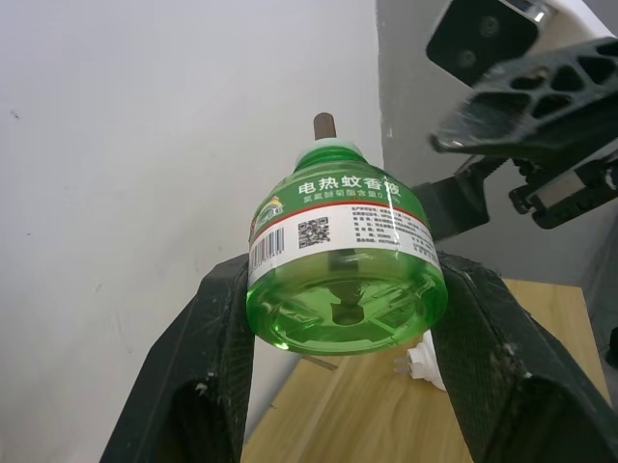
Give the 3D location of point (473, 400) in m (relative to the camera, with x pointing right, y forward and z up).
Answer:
(0.030, 0.068, -0.031)

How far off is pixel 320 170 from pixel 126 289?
0.207 m

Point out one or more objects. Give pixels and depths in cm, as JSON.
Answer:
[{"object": "green bottle", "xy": [343, 261], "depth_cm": 6.6}]

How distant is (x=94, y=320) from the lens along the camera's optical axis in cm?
22.2

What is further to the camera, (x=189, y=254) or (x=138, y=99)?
(x=189, y=254)

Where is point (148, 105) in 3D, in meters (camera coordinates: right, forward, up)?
(-0.103, 0.249, 0.081)

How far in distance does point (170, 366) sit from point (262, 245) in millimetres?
28

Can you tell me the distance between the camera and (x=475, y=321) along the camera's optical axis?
0.221 ft

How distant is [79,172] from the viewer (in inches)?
8.33

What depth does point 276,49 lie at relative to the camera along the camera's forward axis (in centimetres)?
38.4

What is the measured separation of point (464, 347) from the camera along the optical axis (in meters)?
0.072

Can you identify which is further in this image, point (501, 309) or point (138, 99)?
point (138, 99)

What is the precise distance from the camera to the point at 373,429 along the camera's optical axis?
0.339 meters

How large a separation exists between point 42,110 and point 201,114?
118 millimetres

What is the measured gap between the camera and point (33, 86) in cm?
18.9

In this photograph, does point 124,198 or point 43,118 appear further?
point 124,198

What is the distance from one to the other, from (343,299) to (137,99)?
0.226 m

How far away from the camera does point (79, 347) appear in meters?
0.214
